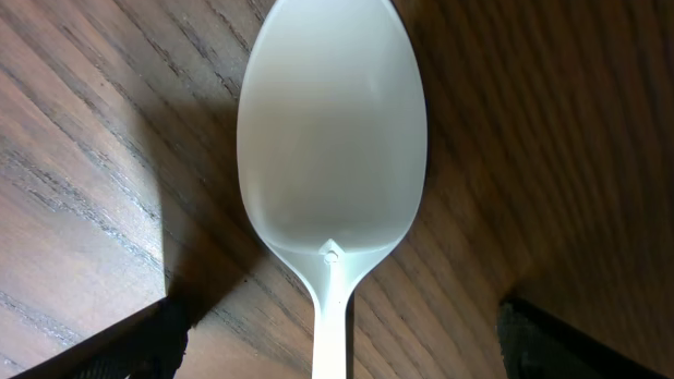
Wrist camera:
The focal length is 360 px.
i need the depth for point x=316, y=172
About 7.6 centimeters from the camera.
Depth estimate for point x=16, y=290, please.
Maybe 9.3 centimeters.
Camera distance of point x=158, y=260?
I'd estimate 8.8 centimeters.
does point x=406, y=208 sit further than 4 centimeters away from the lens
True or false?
True.
